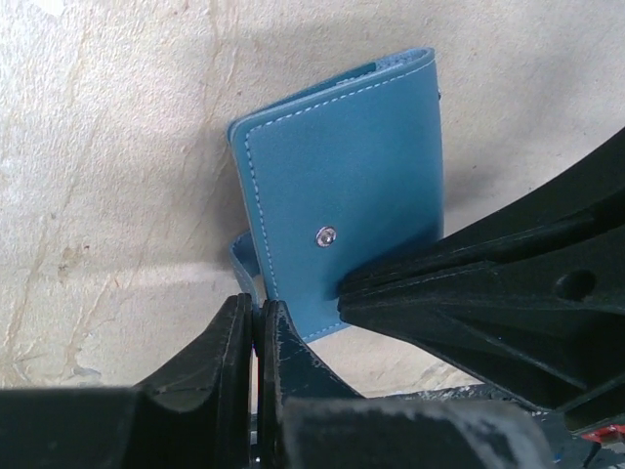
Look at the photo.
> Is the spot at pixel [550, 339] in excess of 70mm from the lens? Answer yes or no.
Yes.
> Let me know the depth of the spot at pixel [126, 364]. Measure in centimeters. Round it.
17cm.
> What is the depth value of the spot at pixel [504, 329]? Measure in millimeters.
137mm.
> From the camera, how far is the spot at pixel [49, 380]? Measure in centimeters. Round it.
16cm.
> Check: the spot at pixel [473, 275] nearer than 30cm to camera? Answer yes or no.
Yes.
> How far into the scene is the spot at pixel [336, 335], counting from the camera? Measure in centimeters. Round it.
21cm.
